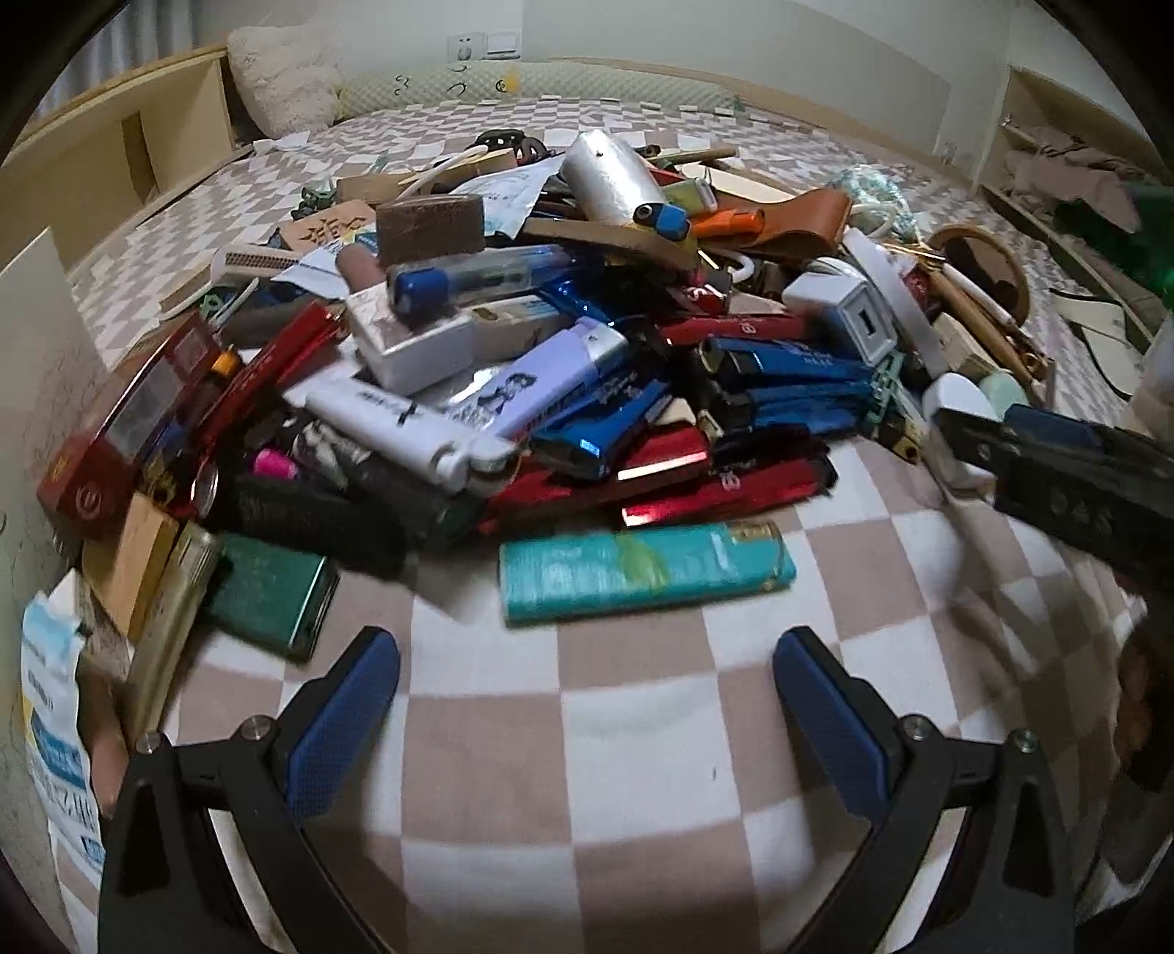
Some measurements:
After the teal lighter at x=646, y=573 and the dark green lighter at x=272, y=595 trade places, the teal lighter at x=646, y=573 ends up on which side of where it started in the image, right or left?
Left
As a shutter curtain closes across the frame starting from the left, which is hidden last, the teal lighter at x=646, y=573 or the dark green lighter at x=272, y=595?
The teal lighter
